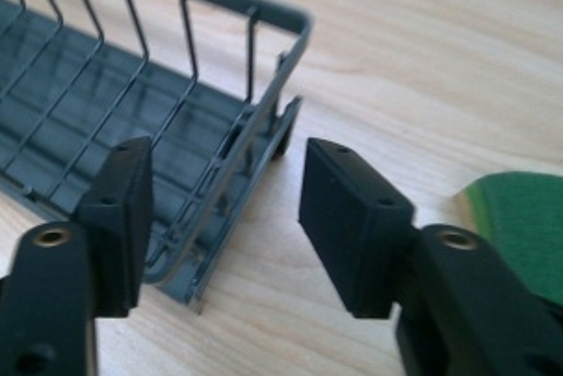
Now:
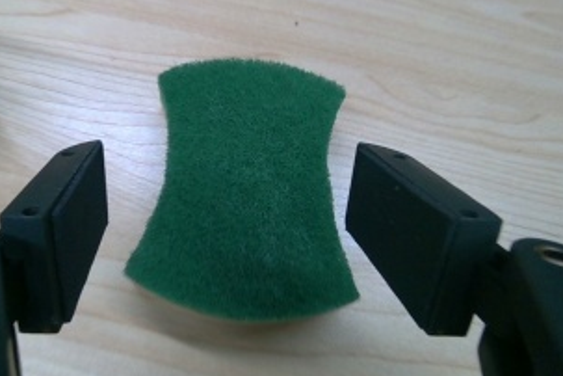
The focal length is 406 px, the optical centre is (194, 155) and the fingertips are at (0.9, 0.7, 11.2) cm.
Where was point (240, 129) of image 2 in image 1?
out of view
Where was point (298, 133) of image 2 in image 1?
out of view
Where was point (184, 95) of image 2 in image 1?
[518, 206]
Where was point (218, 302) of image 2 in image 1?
out of view
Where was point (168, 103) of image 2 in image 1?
[496, 208]
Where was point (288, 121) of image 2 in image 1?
out of view
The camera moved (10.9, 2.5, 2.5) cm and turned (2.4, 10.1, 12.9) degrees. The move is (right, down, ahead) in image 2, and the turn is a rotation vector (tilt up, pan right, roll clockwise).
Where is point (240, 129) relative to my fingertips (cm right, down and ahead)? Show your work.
In image 1: out of view, so can't triangulate
Depth ≈ 15.3 cm
Right of the camera = (x − centre x) × depth / focal length = (240 − 194) × 15.3 / 406 = 1.7 cm
Down from the camera = (y − centre y) × depth / focal length = (129 − 155) × 15.3 / 406 = -1.0 cm
From the fingertips = (right, down, depth) − fingertips = (1.7, -1.0, 15.3) − (0.9, 0.7, 11.2) = (0.8, -1.7, 4.1) cm
If I closed now, would that point be between the fingertips? no
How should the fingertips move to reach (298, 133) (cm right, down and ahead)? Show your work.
In image 1: out of view, so can't triangulate
Depth ≈ 15.2 cm
Right of the camera = (x − centre x) × depth / focal length = (298 − 194) × 15.2 / 406 = 3.9 cm
Down from the camera = (y − centre y) × depth / focal length = (133 − 155) × 15.2 / 406 = -0.8 cm
From the fingertips = (right, down, depth) − fingertips = (3.9, -0.8, 15.2) − (0.9, 0.7, 11.2) = (3.0, -1.5, 4.0) cm
If I closed now, would that point be between the fingertips? no
